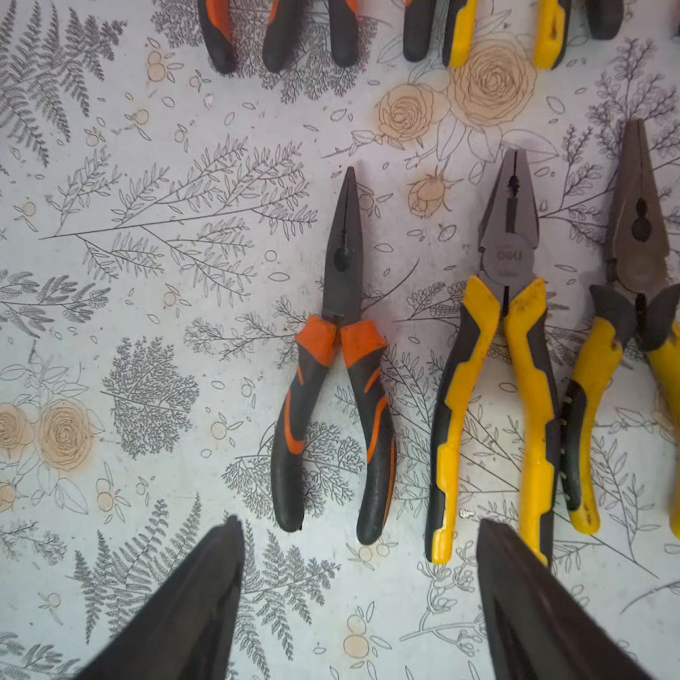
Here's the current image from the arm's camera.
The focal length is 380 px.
[request] In the direction the gripper is pointing, how far off is the yellow-and-black pliers located at (505, 291)?
[reply] Around 9.4 cm
